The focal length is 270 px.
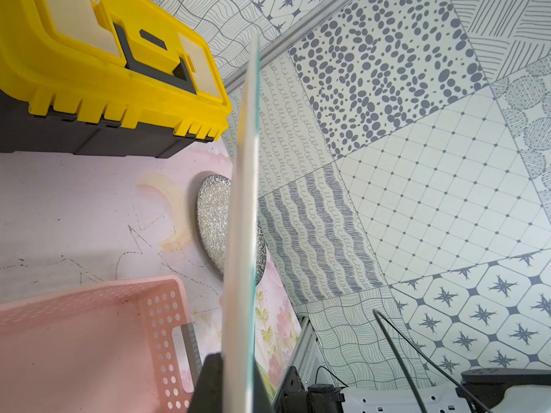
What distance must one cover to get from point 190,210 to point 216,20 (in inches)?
14.39

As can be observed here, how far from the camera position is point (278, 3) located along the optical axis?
62.7cm

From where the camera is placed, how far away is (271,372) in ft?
2.016

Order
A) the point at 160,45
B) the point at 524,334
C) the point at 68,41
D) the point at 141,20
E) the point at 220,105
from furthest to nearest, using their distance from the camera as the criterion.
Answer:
the point at 524,334, the point at 220,105, the point at 160,45, the point at 141,20, the point at 68,41

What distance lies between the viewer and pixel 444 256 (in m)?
0.751

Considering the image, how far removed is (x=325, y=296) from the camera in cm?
87.6

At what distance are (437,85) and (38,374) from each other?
2.822 feet

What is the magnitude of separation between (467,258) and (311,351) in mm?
457

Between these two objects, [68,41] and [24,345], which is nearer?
[68,41]

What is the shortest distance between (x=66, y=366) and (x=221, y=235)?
0.374m

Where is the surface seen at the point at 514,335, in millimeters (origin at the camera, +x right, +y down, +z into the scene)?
(543, 283, 734)

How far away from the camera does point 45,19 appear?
204mm

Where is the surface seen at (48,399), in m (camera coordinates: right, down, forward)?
(-0.234, 0.188, 0.243)

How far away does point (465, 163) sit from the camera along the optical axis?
70.3cm

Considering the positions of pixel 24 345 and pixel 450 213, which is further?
pixel 450 213

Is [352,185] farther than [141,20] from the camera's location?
Yes

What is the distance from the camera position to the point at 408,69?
708 millimetres

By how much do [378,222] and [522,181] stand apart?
0.281m

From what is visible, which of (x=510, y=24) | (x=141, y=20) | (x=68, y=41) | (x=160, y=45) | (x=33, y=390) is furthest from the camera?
(x=510, y=24)

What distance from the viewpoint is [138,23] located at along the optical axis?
31.5cm

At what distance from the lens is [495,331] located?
29.33 inches

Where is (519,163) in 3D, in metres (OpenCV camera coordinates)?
(0.499, -0.083, 0.672)

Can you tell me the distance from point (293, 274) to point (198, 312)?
47.0 centimetres
